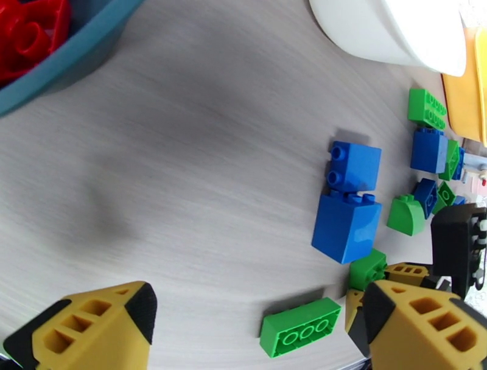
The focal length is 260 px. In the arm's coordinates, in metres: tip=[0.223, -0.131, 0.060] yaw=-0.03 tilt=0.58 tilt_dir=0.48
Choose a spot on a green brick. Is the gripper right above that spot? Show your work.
Green brick: pixel (291, 329)
Going straight down, the gripper lands at: (206, 250)
Gap right in the picture ≈ 0.053 m
Gap up in the picture ≈ -0.075 m
Picture right, in the arm's axes = (cos(yaw), sin(yaw)) = (cos(-0.03), sin(-0.03)) = (1.000, -0.030)
Picture up, in the arm's axes = (-sin(yaw), cos(yaw)) = (0.030, 1.000)
Move = gap right · picture right + gap up · picture up = 0.053 · (1.000, -0.030) + (-0.075) · (0.030, 1.000) = (0.051, -0.077) m
Goal = tip + move = (0.223, -0.131) + (0.051, -0.077) = (0.274, -0.208) m
Length of the move = √(0.051² + (-0.077)²) = 0.092 m
Lined up (within 0.02 m)? 0.092 ≥ 0.02, so no
